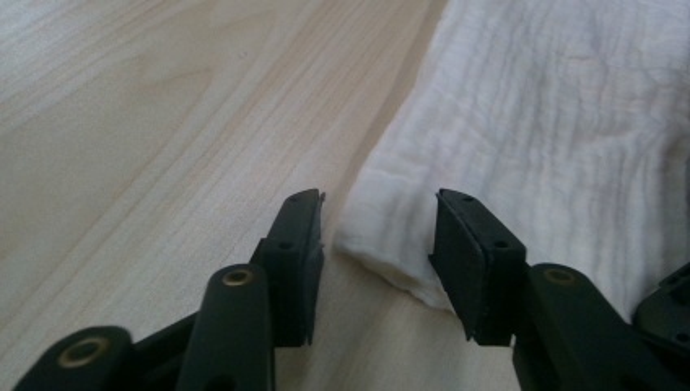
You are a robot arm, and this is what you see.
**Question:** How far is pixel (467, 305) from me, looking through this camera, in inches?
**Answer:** Looks like 3.1 inches.

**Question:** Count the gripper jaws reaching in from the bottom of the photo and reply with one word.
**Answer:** Two

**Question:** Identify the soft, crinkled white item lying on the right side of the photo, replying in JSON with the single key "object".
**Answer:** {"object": "cloth"}

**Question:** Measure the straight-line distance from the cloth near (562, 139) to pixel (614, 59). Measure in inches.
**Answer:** My estimate is 3.0 inches.

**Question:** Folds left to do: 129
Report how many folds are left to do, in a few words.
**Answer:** 129 folds left

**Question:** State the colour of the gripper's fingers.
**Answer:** The gripper's fingers are black.

